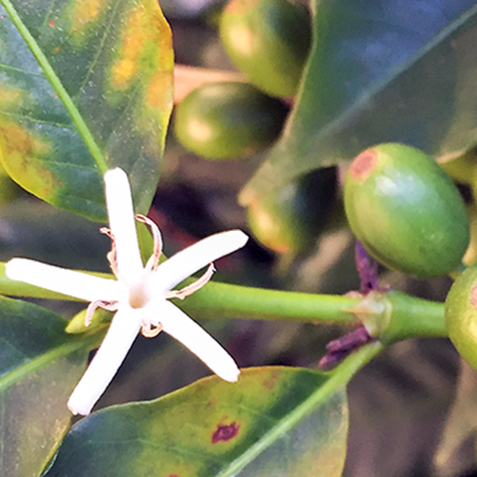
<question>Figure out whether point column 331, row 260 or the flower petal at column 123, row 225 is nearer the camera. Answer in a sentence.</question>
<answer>Comparing the flower petal at column 123, row 225 with point column 331, row 260, the nearer to the camera is the flower petal at column 123, row 225.</answer>
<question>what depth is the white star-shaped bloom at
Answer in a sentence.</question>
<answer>In this image, the depth of the white star-shaped bloom is roughly 12.2 centimetres.</answer>
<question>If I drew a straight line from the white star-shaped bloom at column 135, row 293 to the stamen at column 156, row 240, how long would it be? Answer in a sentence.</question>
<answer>The segment joining the white star-shaped bloom at column 135, row 293 and the stamen at column 156, row 240 has a length of 0.9 centimetres.</answer>
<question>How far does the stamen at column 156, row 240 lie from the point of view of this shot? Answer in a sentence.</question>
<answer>The depth of the stamen at column 156, row 240 is 12.8 centimetres.</answer>
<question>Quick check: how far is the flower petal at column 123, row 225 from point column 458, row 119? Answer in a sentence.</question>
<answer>The actual distance between the flower petal at column 123, row 225 and point column 458, row 119 is close to 5.3 centimetres.</answer>
